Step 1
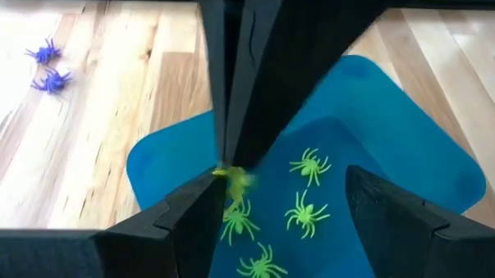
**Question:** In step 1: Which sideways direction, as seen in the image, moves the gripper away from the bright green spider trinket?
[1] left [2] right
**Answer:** [1] left

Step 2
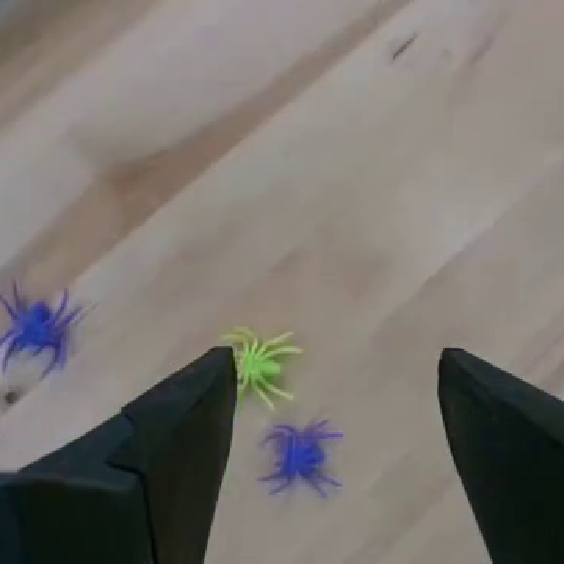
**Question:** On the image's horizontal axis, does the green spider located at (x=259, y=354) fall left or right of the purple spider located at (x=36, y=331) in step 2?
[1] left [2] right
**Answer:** [2] right

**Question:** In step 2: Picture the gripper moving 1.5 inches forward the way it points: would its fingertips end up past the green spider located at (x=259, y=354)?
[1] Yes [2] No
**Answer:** [2] No

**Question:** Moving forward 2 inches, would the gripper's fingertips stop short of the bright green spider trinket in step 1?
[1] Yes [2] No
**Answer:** [1] Yes

